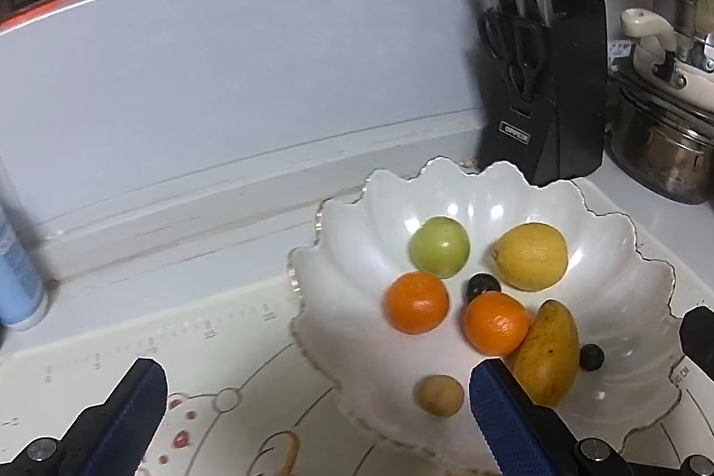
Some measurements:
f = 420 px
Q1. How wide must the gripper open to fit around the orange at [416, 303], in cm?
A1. 4.6

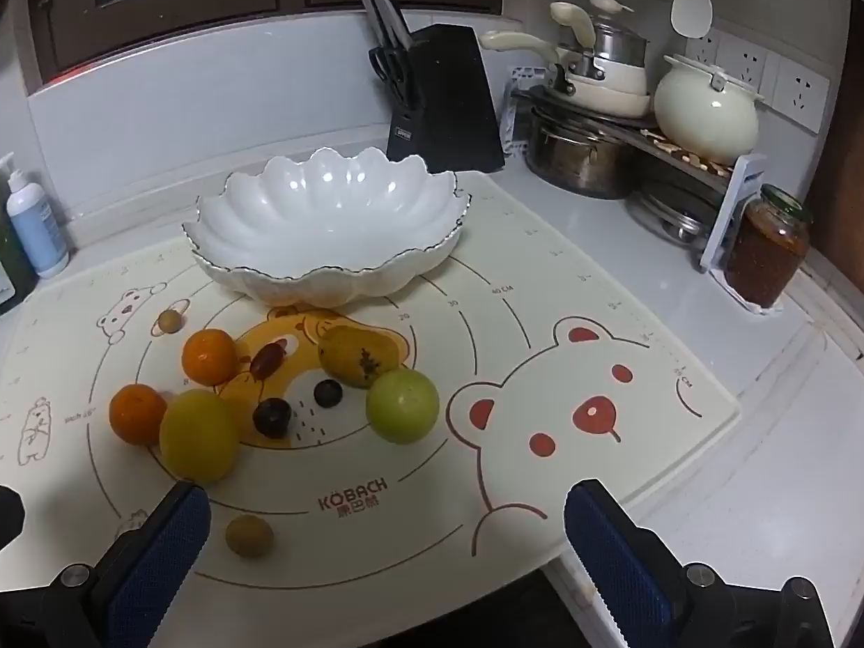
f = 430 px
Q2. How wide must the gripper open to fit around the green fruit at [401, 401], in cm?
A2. 4.7

